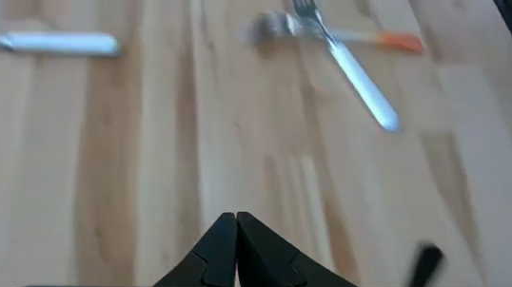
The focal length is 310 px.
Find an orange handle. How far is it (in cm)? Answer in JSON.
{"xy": [403, 41], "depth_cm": 28.8}
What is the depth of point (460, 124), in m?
0.257
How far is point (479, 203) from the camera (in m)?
0.231
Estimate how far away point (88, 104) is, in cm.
24.0
